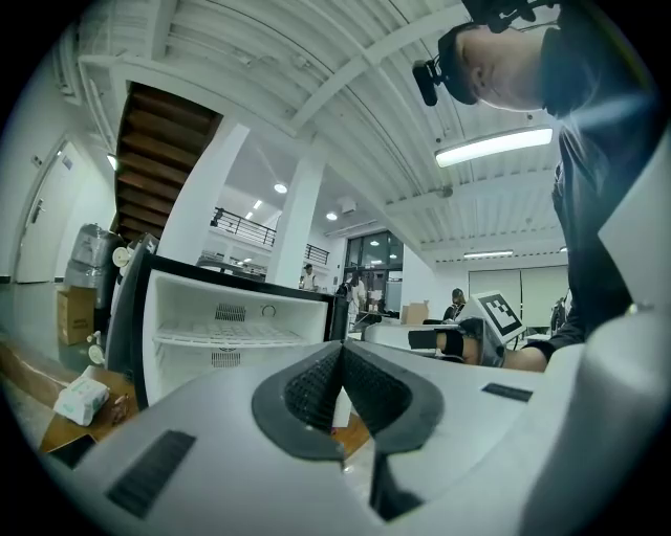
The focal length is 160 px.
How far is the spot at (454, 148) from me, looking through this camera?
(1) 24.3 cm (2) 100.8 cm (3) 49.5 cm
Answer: 2
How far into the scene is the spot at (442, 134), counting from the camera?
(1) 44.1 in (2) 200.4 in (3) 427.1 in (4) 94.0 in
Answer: 1
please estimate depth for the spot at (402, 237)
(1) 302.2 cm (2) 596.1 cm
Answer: 1
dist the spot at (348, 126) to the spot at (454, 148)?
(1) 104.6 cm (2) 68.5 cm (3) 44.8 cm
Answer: 1
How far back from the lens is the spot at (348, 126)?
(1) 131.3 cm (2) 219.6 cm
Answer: 1
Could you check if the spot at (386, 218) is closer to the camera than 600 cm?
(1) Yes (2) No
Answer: 1
